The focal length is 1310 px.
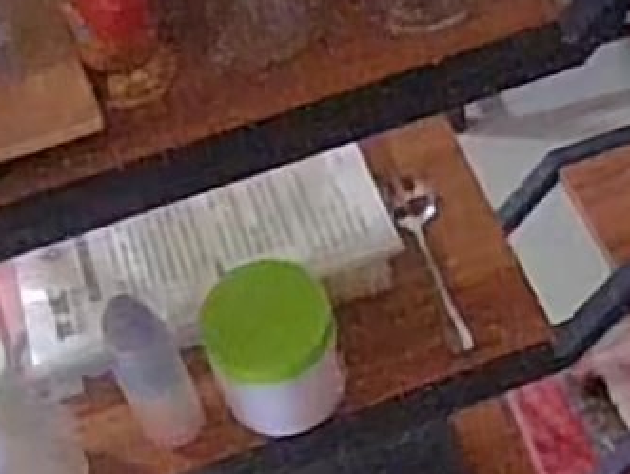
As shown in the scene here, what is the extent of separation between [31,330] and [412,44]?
41.6cm

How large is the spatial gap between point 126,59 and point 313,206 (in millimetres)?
328

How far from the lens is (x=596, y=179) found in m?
1.201

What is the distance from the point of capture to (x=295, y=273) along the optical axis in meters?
0.918

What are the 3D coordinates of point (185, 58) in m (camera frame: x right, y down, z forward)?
(-0.068, -0.095, 0.700)

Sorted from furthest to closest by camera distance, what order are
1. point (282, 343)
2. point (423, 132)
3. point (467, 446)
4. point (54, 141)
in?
point (467, 446) > point (423, 132) > point (282, 343) > point (54, 141)

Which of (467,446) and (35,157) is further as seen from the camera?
(467,446)

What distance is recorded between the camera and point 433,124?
1.038 metres

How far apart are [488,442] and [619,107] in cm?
59.8

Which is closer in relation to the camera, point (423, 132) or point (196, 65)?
point (196, 65)

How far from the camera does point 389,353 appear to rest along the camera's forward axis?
1.008m

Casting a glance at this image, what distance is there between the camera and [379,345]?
3.313ft

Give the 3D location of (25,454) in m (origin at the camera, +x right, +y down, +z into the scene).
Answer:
(-0.201, 0.151, 0.936)

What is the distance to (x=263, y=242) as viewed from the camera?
0.988 m

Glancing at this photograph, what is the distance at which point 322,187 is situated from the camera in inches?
39.40

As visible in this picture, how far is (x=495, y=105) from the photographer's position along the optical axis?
1838 millimetres

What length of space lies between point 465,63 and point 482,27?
1.24 inches

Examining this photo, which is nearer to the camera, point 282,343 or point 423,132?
point 282,343

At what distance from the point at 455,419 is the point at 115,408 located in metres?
0.529

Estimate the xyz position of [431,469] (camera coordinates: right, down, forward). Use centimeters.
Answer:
(12.3, 24.4, 138.7)

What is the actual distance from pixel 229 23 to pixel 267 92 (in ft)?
0.162

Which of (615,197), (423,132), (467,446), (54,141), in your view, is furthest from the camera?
(467,446)

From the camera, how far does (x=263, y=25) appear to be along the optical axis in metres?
0.695
